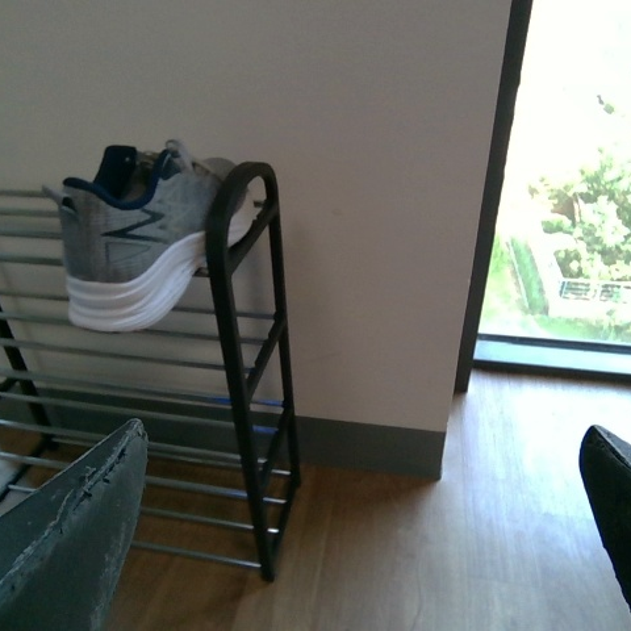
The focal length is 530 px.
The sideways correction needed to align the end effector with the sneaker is 15.5 cm to the left.
